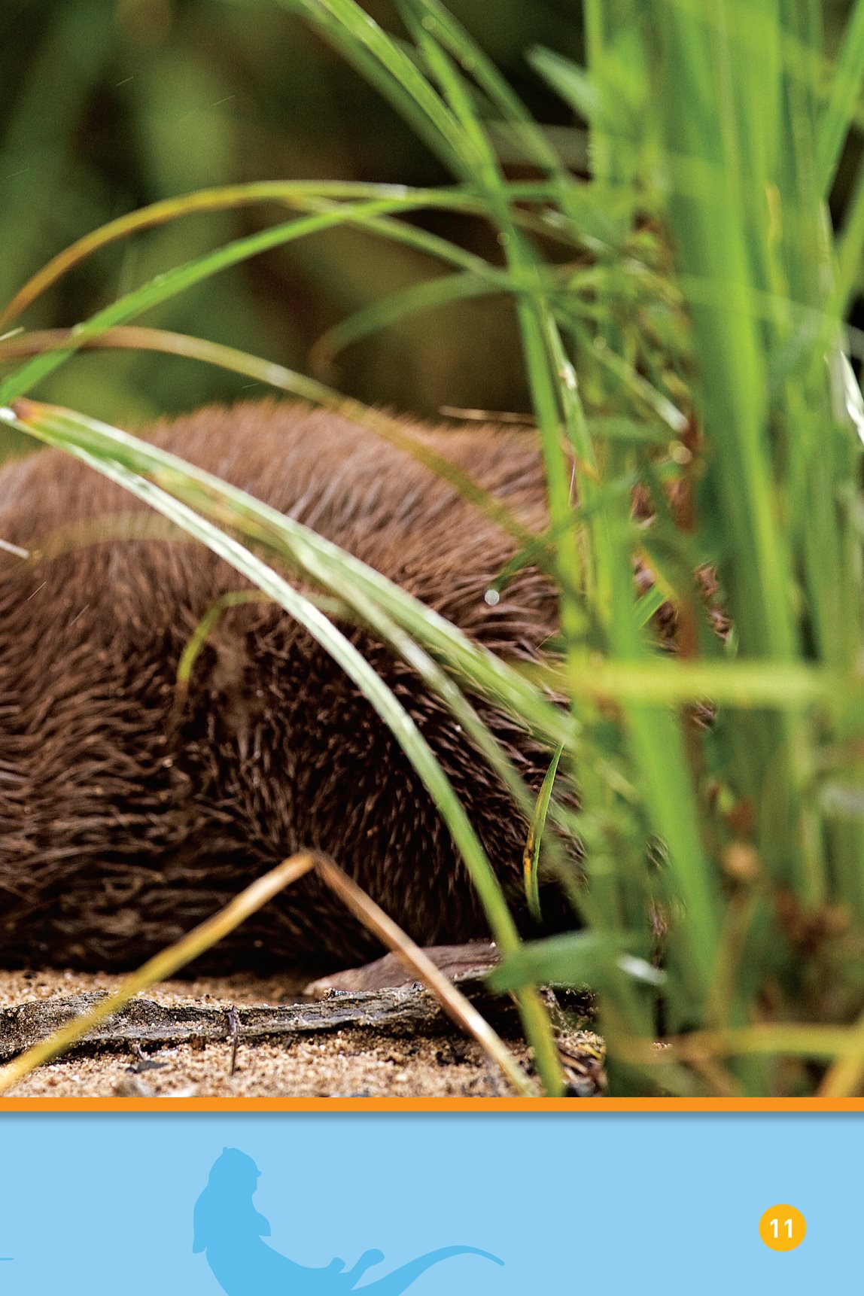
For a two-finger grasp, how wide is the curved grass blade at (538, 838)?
Approx. 0.006 m.

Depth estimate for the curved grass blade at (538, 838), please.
Approx. 0.824 m.

